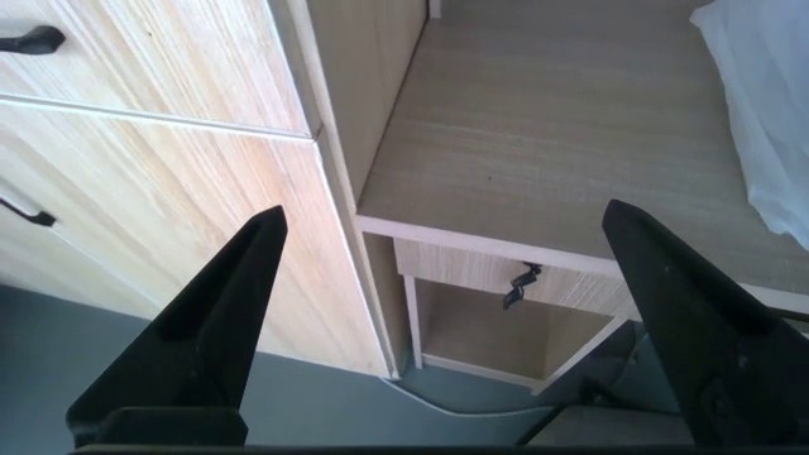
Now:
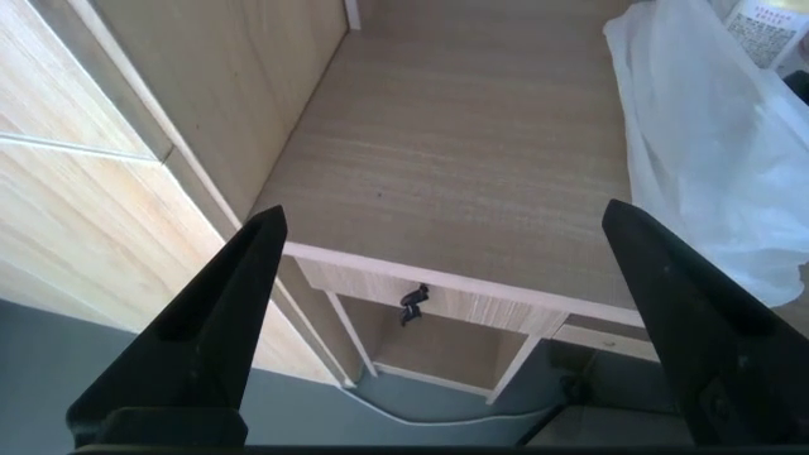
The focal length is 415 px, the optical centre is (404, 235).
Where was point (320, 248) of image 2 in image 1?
[438, 230]
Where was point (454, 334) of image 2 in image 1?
[501, 325]
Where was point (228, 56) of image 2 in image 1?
[363, 36]
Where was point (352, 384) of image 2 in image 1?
[397, 376]
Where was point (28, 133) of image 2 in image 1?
[178, 112]
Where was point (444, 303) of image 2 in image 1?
[542, 286]
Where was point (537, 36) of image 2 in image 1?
[617, 23]
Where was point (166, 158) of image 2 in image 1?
[317, 136]
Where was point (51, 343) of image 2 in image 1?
[90, 338]
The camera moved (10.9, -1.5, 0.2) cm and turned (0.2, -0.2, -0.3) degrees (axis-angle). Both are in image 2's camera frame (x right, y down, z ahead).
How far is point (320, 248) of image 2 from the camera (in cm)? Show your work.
In image 1: (438, 230)
Lens distortion: small
Corrected for the turn = (438, 230) rotated by (-0.2, 0.2, 0.3) degrees = (439, 232)
Shift in x = 439 - 320 = 119 px
Pixels from centre = 439 - 404 = 35 px
Depth = (focal length * move right - pixels from centre * move ahead) / shift = (415 * 10.9 - 35 * 0.2) / 119 = (4523.5 - 7) / 119 = 4516.5 / 119 = 38.0 cm
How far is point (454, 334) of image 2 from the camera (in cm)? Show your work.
In image 1: (501, 325)
Lens distortion: small
Corrected for the turn = (501, 325) rotated by (-0.2, 0.2, 0.3) degrees = (502, 327)
Shift in x = 502 - 454 = 48 px
Pixels from centre = 502 - 404 = 98 px
Depth = (focal length * move right - pixels from centre * move ahead) / shift = (415 * 10.9 - 98 * 0.2) / 48 = (4523.5 - 19.6) / 48 = 4503.9 / 48 = 93.8 cm
